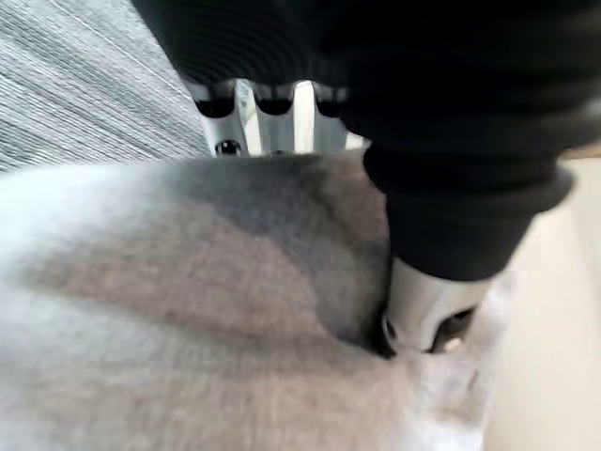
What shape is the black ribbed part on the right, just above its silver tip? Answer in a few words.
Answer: Round, like a tapered cylinder
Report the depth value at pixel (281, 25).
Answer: Pixel (281, 25) sits 2.0 in from the camera.
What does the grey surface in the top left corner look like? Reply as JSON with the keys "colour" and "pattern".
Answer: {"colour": "grey", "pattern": "thin streaks or lines"}
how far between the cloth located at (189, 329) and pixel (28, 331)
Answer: The distance from the cloth located at (189, 329) to pixel (28, 331) is 1.4 in.
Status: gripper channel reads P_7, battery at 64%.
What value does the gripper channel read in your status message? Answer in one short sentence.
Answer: The gripper channel reads P_7.
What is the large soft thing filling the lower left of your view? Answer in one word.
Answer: Cloth
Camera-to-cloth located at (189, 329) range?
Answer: The cloth located at (189, 329) has a depth from the camera of 3.2 in.
